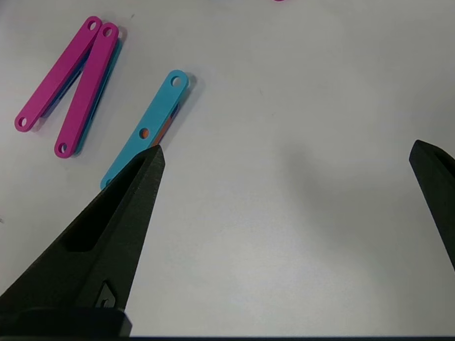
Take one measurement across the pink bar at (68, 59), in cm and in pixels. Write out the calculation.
Physical size ≈ 12.9 cm
Edges: (18, 130), (99, 18)
Size in the image = √((99 − 18)² + (130 − 18)²) = 138 px
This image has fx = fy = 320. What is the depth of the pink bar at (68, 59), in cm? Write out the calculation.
Distance = focal length × physical size ÷ size in the image = 320 × 12.9 ÷ 138 = 29.9 cm
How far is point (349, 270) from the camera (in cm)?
21.7
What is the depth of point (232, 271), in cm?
23.7
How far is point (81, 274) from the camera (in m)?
0.069
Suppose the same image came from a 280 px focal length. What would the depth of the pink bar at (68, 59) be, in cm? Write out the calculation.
Distance = focal length × physical size ÷ size in the image = 280 × 12.9 ÷ 138 = 26.2 cm
